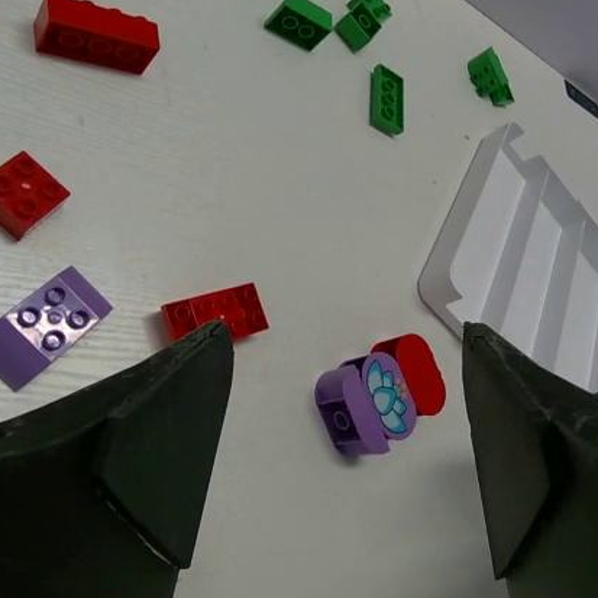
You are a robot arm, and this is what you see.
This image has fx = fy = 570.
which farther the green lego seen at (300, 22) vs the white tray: The white tray
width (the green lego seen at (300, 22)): 1.8 in
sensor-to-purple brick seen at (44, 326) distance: 10.9 in
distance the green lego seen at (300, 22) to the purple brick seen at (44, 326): 12.4 in
